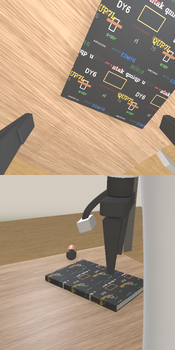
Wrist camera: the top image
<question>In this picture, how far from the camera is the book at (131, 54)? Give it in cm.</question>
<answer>Looks like 15.1 cm.</answer>
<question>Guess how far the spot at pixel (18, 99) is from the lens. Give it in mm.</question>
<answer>191 mm from the camera.</answer>
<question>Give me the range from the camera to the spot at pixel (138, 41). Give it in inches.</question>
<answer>About 5.7 in from the camera.</answer>
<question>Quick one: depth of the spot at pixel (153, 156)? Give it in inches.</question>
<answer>62.1 in or so.</answer>
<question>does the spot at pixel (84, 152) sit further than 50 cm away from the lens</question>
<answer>No.</answer>
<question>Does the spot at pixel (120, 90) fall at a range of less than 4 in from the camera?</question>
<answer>No.</answer>
